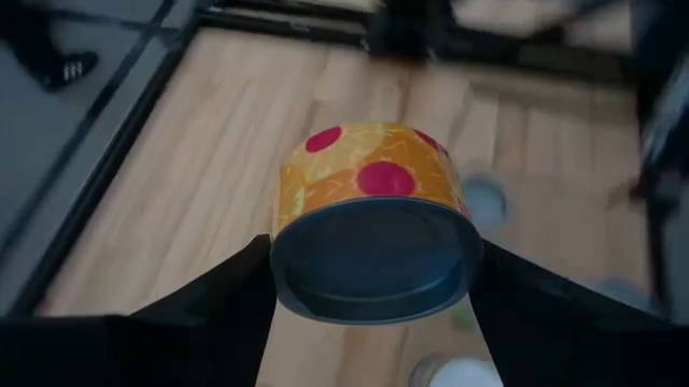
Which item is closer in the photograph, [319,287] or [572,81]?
[319,287]

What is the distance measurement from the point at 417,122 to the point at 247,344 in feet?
1.566

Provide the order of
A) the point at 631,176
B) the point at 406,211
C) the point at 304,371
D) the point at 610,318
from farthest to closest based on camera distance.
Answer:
1. the point at 631,176
2. the point at 304,371
3. the point at 406,211
4. the point at 610,318

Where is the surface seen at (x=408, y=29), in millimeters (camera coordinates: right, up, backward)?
(94, 255, -528)

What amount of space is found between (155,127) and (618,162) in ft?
2.212

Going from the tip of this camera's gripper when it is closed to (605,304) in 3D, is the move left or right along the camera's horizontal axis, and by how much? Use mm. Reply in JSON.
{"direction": "right", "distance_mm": 39}

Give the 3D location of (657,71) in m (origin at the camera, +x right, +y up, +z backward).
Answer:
(0.442, 0.179, -0.491)

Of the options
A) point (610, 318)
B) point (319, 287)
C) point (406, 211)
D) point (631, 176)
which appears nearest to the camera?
point (610, 318)

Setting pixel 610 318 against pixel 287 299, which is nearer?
pixel 610 318

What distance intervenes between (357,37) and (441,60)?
0.472ft

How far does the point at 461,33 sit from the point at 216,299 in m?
0.603

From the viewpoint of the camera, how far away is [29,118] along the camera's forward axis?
56.0 centimetres

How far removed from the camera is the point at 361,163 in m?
0.086

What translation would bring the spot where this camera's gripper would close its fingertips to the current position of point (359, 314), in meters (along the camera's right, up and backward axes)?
(-0.006, -0.019, -0.002)

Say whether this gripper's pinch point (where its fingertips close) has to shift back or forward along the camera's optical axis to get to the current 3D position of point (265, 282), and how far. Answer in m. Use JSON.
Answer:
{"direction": "back", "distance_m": 0.022}

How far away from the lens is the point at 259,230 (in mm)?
461

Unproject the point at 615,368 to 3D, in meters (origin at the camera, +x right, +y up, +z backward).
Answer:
(0.042, -0.027, -0.054)

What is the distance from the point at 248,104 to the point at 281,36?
15.2 cm

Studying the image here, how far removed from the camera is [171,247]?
1.506ft

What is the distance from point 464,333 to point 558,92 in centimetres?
38.4

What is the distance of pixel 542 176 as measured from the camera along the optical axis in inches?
18.40

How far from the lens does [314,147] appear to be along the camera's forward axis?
3.93 inches

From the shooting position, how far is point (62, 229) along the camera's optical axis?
1.534 feet

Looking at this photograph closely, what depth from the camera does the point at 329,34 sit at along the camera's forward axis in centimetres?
58.7

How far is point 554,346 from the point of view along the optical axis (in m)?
0.067

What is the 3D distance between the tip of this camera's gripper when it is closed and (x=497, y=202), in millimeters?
305

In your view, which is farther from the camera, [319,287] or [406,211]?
[319,287]
